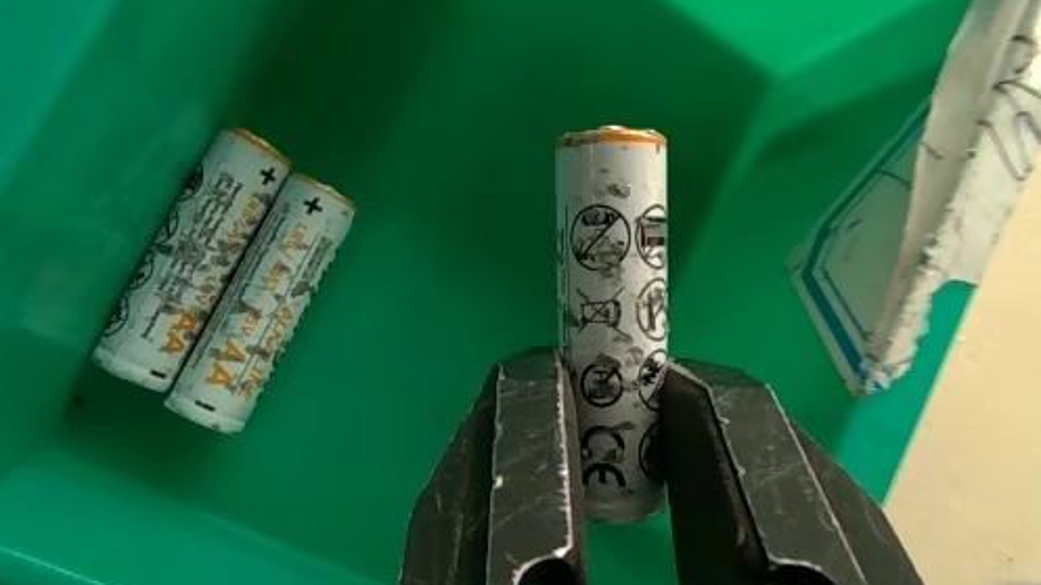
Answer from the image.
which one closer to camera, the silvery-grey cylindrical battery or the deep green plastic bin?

The silvery-grey cylindrical battery.

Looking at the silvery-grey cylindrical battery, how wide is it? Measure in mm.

13 mm.

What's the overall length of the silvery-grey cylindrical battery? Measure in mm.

46 mm.

